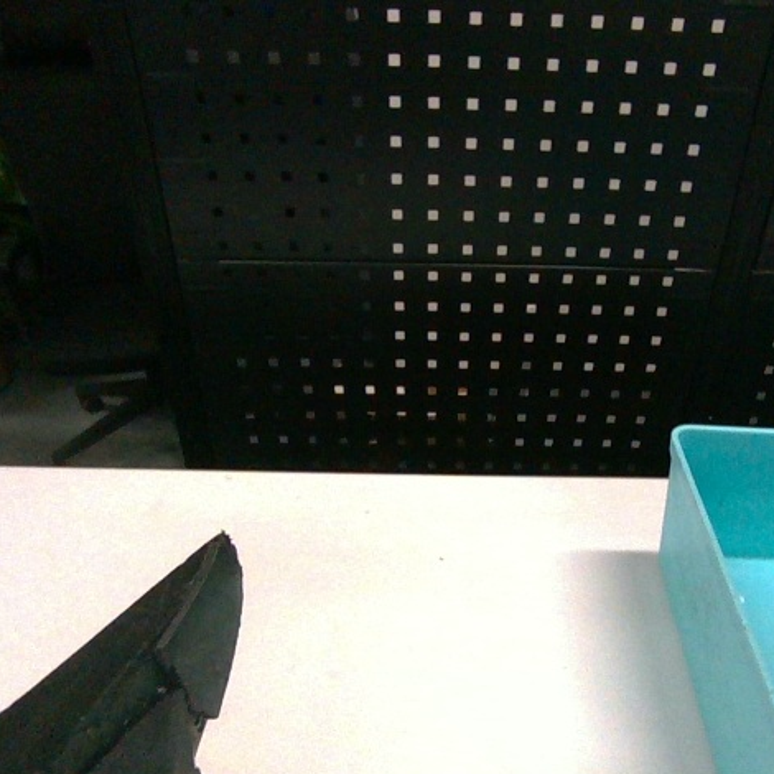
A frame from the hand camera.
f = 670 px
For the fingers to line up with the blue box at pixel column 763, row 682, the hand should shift 10.8 centimetres right.
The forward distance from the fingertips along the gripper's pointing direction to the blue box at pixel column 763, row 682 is 9.1 centimetres.
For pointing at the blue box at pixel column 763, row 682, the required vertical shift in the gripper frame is down.
